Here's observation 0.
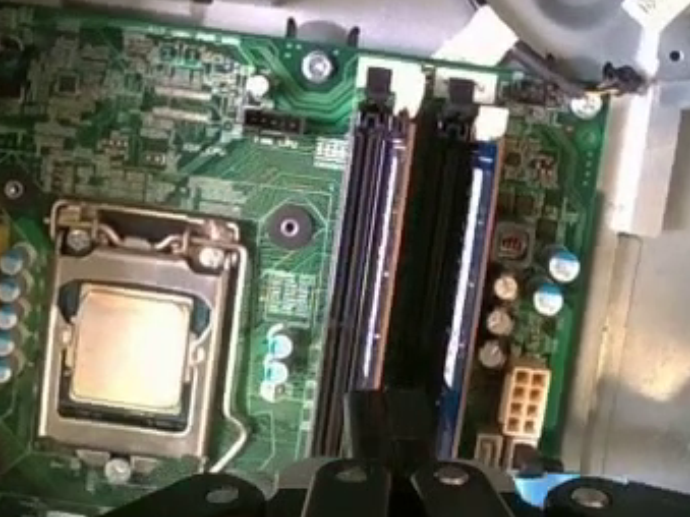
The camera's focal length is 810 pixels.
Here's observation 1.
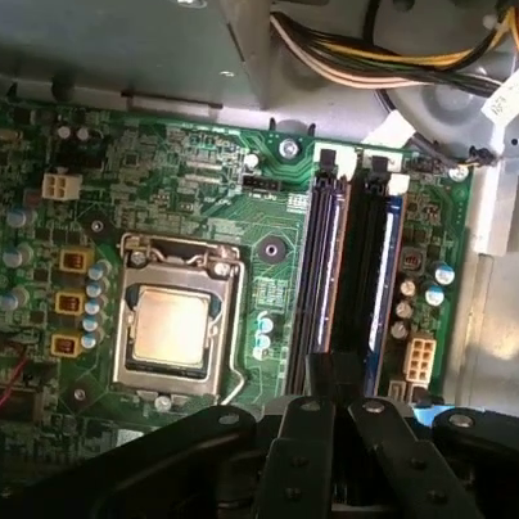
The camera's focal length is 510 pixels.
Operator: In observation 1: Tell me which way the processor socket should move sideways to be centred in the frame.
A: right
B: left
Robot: A
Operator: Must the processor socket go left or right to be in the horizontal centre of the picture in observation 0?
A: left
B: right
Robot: B
